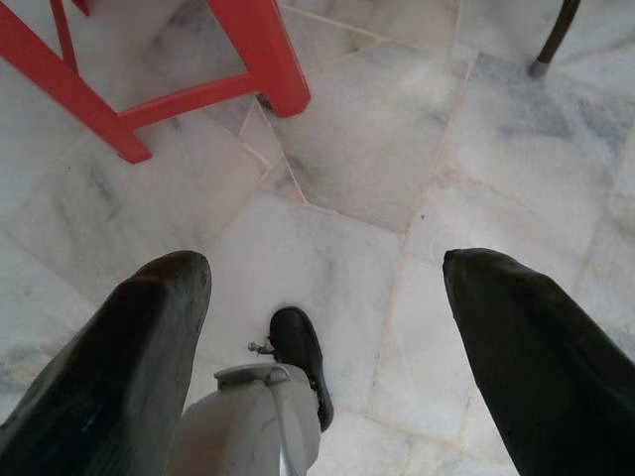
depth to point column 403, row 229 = 0.645 metres
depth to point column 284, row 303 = 0.645 metres
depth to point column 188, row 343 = 0.088 metres
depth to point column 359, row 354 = 0.632 metres
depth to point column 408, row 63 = 0.669 metres
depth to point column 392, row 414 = 0.623 metres
